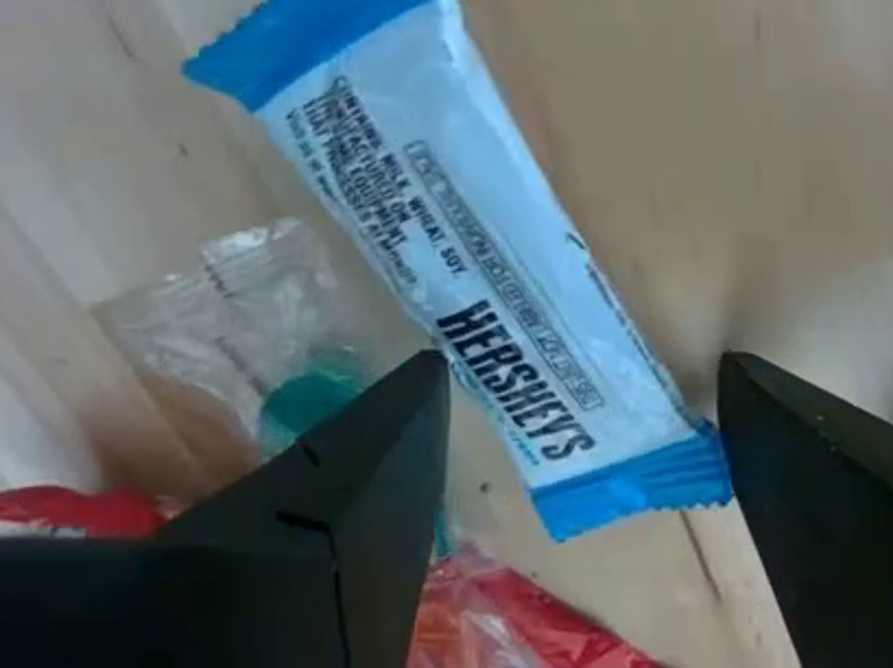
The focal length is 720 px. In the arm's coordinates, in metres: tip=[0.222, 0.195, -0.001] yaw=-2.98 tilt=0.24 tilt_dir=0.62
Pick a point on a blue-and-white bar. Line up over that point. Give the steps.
Blue-and-white bar: pixel (474, 297)
Where the gripper would land: (604, 393)
Error right in the picture ≈ -0.019 m
Error up in the picture ≈ 0.015 m
Picture right, in the arm's axes = (cos(yaw), sin(yaw)) = (cos(-2.98), sin(-2.98)) = (-0.987, -0.161)
Picture up, in the arm's axes = (-sin(yaw), cos(yaw)) = (0.161, -0.987)
Move = error right × picture right + error up × picture up = -0.019 × (-0.987, -0.161) + 0.015 × (0.161, -0.987) = (0.021, -0.012) m
Goal = tip + move = (0.222, 0.195) + (0.021, -0.012) = (0.243, 0.183) m
Length of the move = √(0.021² + (-0.012)²) = 0.024 m
Lined up before the move (within 0.02 m)? 0.024 ≥ 0.02, so no
